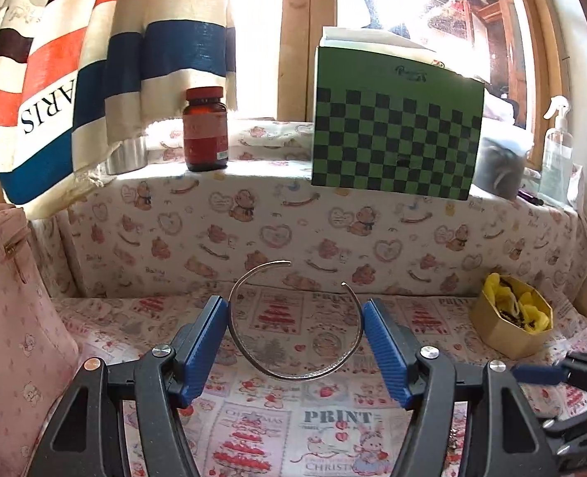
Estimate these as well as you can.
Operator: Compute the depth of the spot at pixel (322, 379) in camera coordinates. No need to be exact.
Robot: 191 mm
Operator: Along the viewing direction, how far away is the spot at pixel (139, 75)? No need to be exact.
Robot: 178 mm
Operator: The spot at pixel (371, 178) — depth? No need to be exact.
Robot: 223 mm
